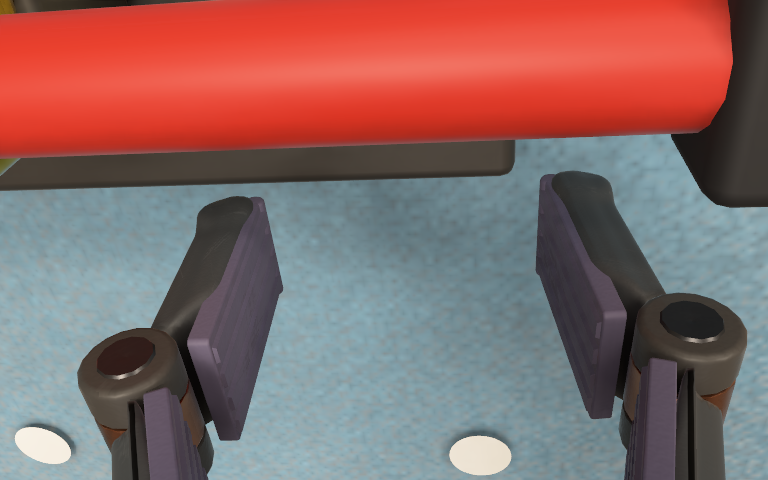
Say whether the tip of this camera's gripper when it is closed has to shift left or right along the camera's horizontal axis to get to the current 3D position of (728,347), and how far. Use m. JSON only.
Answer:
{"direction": "right", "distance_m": 0.043}

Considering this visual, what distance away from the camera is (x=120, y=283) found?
0.255 metres

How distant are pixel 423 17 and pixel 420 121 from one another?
13 mm

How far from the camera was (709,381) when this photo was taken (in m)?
0.094

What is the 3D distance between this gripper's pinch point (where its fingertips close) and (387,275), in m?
0.105

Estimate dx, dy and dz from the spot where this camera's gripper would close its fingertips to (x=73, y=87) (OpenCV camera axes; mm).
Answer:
(-47, -26, -42)

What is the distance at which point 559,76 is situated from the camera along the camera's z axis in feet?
0.282

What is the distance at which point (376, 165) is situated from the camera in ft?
0.585

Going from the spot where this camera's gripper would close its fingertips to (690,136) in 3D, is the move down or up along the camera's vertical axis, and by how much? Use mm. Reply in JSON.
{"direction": "up", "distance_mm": 20}

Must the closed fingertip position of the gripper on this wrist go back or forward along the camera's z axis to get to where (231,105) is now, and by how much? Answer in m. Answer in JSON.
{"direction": "back", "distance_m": 0.044}

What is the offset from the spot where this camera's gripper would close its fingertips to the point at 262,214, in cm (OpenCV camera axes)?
(-2.9, -1.0, 0.2)

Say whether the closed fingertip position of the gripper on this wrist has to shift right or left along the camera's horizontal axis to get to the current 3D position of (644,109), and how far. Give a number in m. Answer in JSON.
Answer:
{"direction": "right", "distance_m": 0.030}

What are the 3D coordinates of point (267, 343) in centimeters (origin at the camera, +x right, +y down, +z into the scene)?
(-4.6, 4.1, 26.6)

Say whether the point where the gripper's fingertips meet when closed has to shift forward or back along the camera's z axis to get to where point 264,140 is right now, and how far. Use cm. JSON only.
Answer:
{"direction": "back", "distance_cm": 3.9}

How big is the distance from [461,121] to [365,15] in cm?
1.9

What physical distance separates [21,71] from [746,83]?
9.6cm

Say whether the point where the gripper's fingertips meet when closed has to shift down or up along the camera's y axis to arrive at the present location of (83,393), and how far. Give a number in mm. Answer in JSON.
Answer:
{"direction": "down", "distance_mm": 17}

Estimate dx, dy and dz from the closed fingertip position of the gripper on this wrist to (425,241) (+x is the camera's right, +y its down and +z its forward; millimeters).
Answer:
(10, -5, 95)

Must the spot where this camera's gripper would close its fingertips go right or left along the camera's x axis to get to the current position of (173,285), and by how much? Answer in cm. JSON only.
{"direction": "left", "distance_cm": 4.1}

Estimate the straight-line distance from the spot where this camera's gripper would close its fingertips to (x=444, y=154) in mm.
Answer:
48
